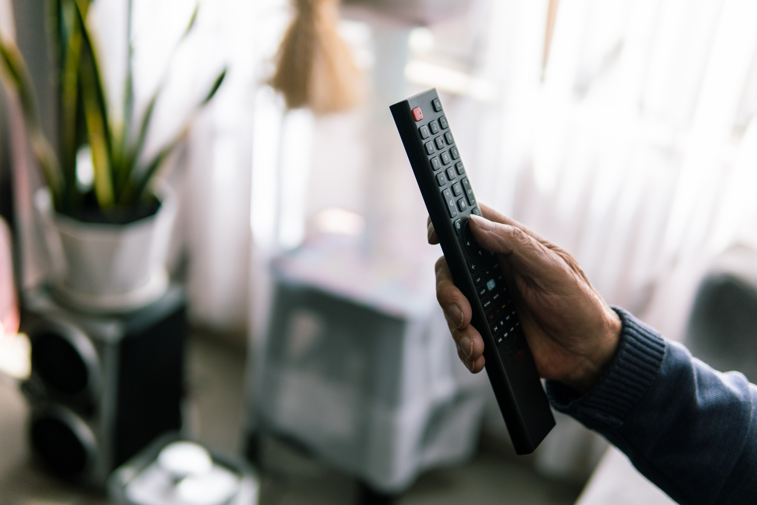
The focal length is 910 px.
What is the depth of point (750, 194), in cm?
80.4
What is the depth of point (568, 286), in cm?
55.9
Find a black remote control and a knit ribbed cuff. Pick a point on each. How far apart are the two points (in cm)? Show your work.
Black remote control: pixel (474, 266), depth: about 53.9 cm
Knit ribbed cuff: pixel (616, 378), depth: about 55.0 cm
Offset across the image: about 11.1 cm
Depth offset = 55.0 - 53.9 = 1.1 cm
Total distance = sqrt(offset across the image^2 + depth offset^2) = sqrt(11.1^2 + 1.1^2) = 11.2 cm
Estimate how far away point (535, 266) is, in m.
0.551
